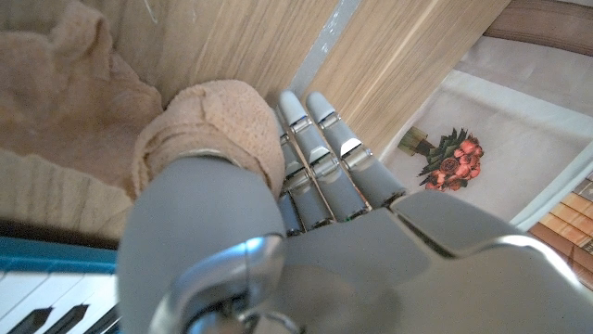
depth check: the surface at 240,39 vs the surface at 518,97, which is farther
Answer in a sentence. The surface at 518,97 lies farther out.
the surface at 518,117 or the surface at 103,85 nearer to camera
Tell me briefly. The surface at 103,85, by the look of it.
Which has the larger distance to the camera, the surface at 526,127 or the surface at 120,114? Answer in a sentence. The farther one is the surface at 526,127.
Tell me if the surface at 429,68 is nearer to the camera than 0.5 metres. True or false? True
